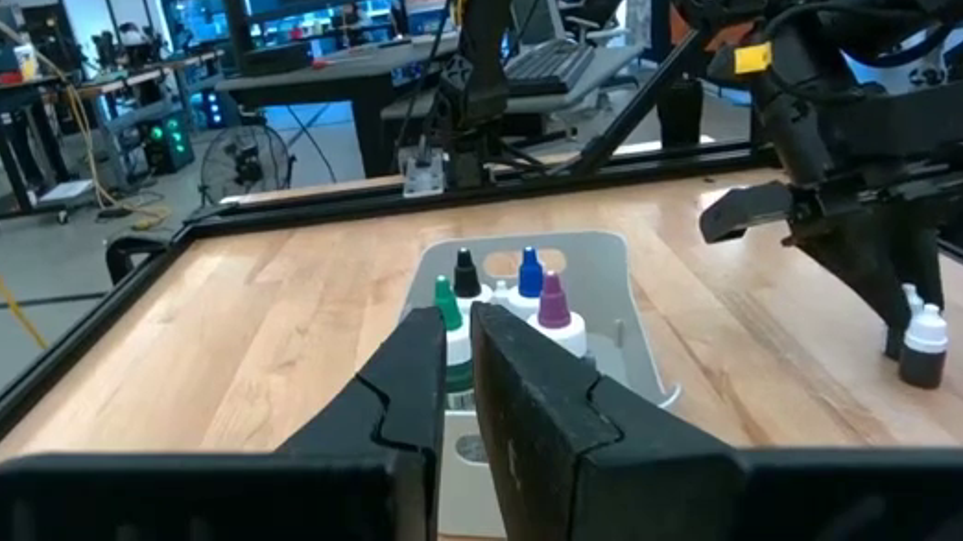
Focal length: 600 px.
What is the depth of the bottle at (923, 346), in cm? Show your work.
Actual size ≈ 4.9 cm
Opposite edges: (918, 387), (930, 305)
Size in the image = sqrt((930 - 918)^2 + (387 - 305)^2) = 83 px
Depth = focal length * actual size / size in the image = 600 * 4.9 / 83 = 35.4 cm
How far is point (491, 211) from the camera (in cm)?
72.8
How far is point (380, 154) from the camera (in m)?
1.20
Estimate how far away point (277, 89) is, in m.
1.25
